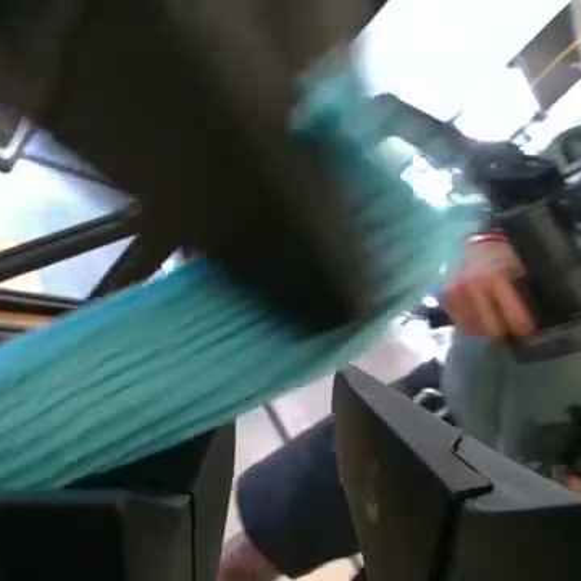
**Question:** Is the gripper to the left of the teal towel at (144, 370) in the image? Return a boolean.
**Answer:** False

